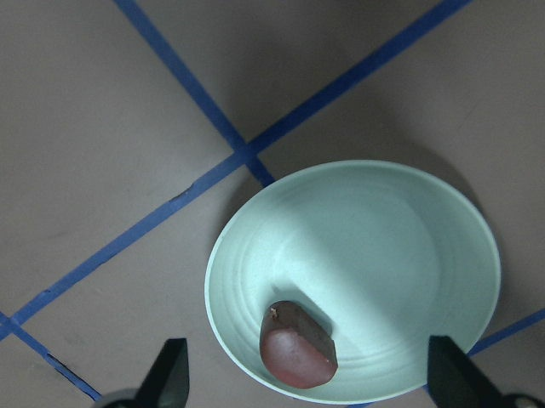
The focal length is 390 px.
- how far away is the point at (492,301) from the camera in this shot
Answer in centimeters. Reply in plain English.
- Depth: 26.8 cm.
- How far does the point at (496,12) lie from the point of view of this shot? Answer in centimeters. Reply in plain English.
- I'd say 22.4 cm.
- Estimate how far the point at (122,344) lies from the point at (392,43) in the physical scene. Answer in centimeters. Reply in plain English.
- Around 30.0 cm.
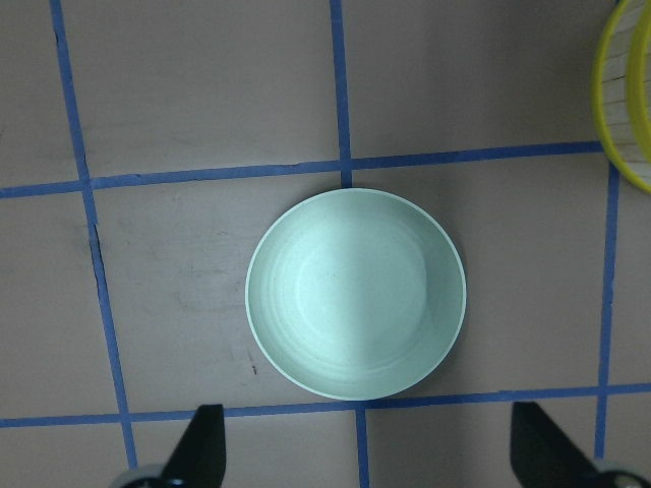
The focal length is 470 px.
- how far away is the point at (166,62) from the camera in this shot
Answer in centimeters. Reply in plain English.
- Depth: 41.3 cm.
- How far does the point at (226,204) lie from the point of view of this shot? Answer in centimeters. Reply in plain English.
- I'd say 43.7 cm.
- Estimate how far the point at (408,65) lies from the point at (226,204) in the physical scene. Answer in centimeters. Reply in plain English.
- Around 20.5 cm.
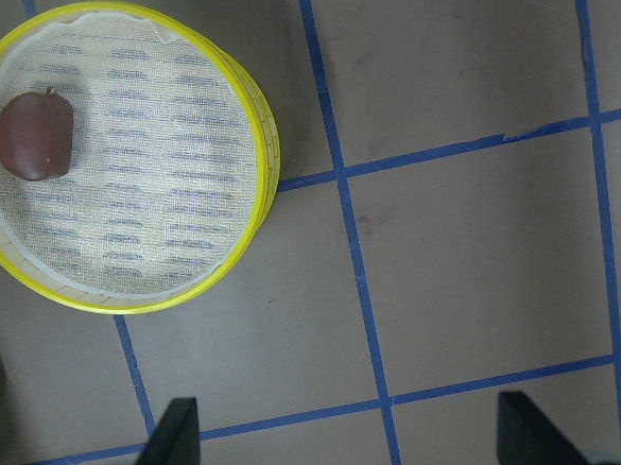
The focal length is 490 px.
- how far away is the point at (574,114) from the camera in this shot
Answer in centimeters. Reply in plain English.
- Depth: 44.3 cm.
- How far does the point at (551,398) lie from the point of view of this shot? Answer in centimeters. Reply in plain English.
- I'd say 50.2 cm.
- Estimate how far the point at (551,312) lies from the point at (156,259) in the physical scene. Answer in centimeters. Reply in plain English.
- Around 37.5 cm.
